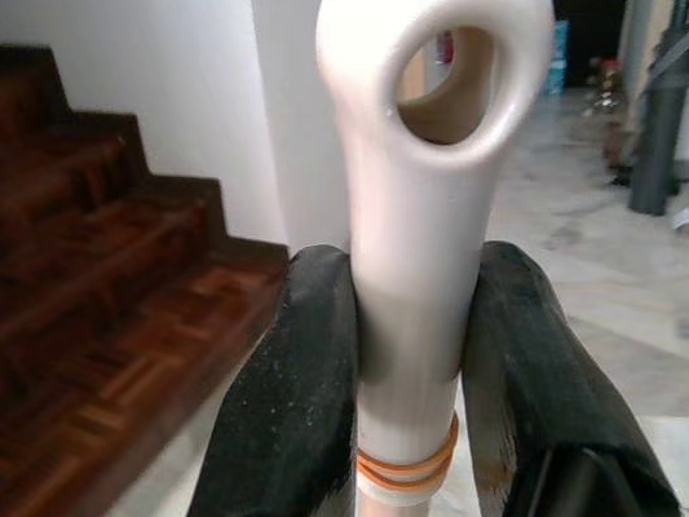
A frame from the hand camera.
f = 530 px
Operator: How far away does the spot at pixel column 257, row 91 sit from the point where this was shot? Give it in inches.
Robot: 40.2 inches
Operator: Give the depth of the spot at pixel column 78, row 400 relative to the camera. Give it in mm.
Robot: 881 millimeters
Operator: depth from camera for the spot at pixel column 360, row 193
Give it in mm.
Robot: 73 millimeters
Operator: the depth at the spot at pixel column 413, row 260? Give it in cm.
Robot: 7.3 centimeters
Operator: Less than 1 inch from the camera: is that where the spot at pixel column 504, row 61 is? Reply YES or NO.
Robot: NO
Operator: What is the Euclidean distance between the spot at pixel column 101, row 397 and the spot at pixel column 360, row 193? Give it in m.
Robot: 0.936 meters
